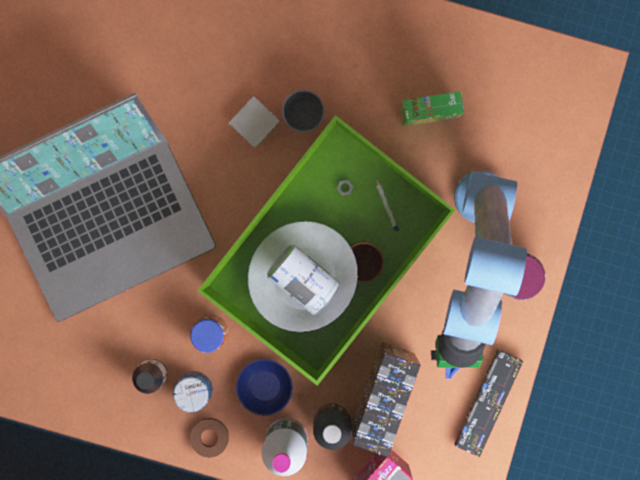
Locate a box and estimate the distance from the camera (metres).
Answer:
[254,122], 3.091 metres

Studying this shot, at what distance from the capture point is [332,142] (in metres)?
3.121

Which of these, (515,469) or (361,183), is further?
(515,469)

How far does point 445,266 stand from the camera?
10.259 ft

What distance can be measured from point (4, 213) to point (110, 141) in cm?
24.5

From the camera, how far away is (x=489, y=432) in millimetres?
3094

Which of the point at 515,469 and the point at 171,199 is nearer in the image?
the point at 171,199

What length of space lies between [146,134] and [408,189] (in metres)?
0.477

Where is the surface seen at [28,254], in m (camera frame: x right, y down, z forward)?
(-0.523, 0.026, 3.121)

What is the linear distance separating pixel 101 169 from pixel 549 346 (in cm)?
121.2

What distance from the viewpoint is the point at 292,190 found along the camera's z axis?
3.123 metres

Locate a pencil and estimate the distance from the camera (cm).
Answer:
[387, 206], 311.4 cm

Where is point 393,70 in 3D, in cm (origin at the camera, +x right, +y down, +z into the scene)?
(13.2, -30.4, 312.0)

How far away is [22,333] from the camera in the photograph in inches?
123.47

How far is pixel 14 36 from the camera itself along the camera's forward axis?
3.124m

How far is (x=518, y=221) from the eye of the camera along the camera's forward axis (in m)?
3.124

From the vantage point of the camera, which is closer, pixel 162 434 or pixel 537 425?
pixel 162 434

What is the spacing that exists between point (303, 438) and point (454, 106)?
0.624m

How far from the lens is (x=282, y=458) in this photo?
2835mm
